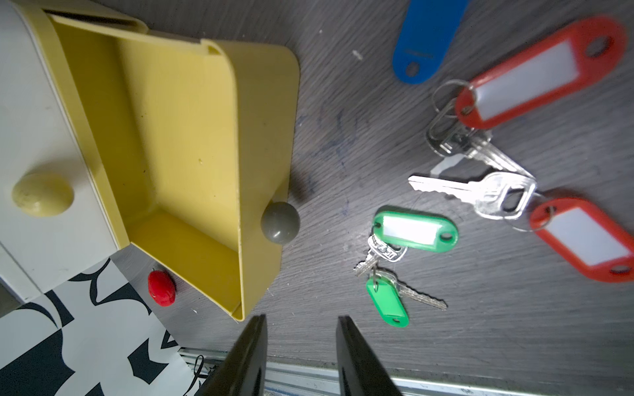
1. With depth measured from the camera, does `depth(the green tag at 419,231) > depth(the blue tag at 432,18)` hold?
yes
2. After spinning the image a half circle, would the green tag at 419,231 lie right or left of centre?
left
